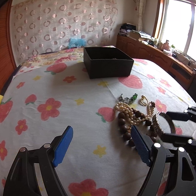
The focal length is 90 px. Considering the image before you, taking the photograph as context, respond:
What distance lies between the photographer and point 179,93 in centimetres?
25.1

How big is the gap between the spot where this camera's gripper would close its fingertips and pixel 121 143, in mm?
45

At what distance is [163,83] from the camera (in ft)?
0.92

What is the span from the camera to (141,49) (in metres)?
1.40

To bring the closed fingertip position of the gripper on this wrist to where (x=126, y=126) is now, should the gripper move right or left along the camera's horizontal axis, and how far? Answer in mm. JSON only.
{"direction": "right", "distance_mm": 42}

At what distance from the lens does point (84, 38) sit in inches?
68.59

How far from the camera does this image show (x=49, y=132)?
0.14m

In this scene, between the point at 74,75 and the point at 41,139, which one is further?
the point at 74,75

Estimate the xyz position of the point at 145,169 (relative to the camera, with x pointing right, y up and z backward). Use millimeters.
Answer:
(73, -111, -99)

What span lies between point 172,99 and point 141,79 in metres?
0.12

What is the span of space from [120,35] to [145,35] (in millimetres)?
690

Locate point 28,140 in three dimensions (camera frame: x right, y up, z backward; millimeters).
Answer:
(-125, -72, -118)

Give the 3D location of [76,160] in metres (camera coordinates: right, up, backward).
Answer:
(-0.032, -0.090, -0.109)

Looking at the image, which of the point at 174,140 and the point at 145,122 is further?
the point at 145,122

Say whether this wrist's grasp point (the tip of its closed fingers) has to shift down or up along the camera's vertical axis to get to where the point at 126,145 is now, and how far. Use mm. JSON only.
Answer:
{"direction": "down", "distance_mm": 35}

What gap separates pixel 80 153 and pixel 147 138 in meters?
0.10

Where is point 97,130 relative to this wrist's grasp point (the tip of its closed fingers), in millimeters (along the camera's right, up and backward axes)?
(-7, -12, -20)

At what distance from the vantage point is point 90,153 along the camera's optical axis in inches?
4.68

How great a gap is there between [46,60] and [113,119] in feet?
3.99

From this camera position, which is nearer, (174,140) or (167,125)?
(174,140)

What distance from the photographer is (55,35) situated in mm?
1461

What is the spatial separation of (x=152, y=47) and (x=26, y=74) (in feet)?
5.32

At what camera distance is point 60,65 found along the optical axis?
0.997 ft

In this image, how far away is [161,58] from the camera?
1.06 metres

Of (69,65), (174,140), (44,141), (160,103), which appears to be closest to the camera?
(174,140)

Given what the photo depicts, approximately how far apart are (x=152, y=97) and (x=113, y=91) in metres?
0.11

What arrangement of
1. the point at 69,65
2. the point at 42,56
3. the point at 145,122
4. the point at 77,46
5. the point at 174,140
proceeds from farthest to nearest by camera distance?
the point at 77,46 → the point at 42,56 → the point at 69,65 → the point at 145,122 → the point at 174,140
